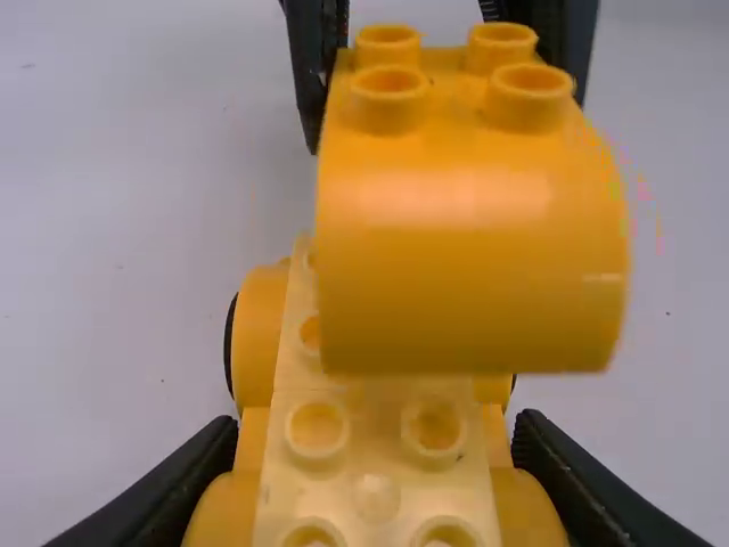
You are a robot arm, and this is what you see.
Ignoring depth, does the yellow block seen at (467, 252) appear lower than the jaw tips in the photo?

No.

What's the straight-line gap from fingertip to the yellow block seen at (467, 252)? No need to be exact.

6 cm.

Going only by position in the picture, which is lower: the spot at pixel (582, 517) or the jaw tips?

The spot at pixel (582, 517).

